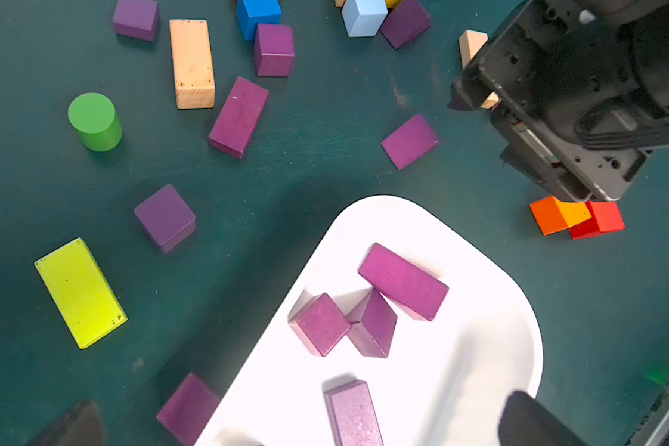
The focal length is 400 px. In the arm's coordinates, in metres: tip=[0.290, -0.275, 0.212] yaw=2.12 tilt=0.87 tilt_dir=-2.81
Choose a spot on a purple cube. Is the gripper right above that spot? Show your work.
Purple cube: pixel (166, 216)
Where the gripper would land: (226, 365)
Error right in the image ≈ -0.047 m
Error up in the image ≈ 0.085 m
Image right, in the arm's axes = (cos(yaw), sin(yaw)) = (cos(2.12), sin(2.12)) = (-0.522, 0.853)
Image up, in the arm's axes = (-sin(yaw), cos(yaw)) = (-0.853, -0.522)
Move = error right × image right + error up × image up = -0.047 × (-0.522, 0.853) + 0.085 × (-0.853, -0.522) = (-0.048, -0.084) m
New position = tip + move = (0.290, -0.275) + (-0.048, -0.084) = (0.242, -0.359) m
Distance to move = √((-0.048)² + (-0.084)²) = 0.097 m
Lined up (within 0.02 m)? 0.097 ≥ 0.02, so no
